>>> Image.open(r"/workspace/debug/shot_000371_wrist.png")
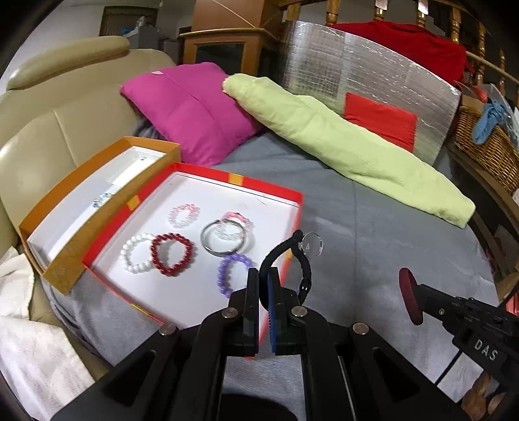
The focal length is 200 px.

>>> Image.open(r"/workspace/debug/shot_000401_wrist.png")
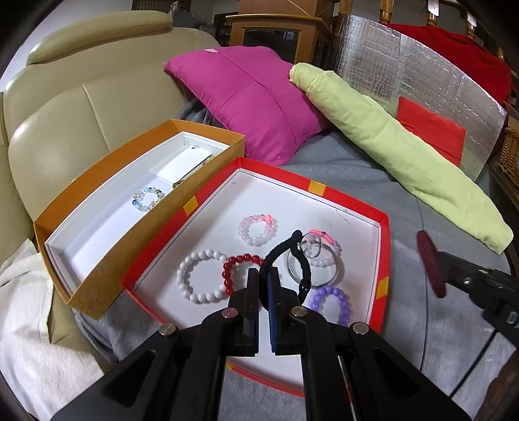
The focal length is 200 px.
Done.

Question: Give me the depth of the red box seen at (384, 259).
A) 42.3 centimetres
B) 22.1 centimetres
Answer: B

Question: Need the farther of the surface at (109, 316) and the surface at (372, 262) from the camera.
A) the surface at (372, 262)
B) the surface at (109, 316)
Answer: A

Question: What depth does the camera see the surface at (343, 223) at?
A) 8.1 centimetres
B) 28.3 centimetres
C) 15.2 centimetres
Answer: B

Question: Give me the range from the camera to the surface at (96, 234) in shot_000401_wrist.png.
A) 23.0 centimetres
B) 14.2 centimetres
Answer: A

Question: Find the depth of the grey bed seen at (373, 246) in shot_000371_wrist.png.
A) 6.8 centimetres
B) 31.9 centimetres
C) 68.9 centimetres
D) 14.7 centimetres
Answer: B

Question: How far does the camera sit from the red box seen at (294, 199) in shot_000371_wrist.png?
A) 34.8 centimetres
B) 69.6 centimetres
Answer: A

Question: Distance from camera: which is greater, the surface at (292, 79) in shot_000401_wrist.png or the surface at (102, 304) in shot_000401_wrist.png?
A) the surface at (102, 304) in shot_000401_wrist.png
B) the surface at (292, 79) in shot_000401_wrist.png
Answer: B

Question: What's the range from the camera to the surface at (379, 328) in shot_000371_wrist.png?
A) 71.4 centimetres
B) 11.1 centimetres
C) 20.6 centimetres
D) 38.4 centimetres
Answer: C

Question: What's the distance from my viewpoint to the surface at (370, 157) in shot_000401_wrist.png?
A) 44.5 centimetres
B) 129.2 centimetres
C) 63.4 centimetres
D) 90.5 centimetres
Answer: A

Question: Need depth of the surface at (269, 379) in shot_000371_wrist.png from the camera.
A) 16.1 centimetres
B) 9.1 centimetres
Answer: A

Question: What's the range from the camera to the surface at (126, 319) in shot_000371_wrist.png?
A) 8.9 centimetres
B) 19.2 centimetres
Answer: B

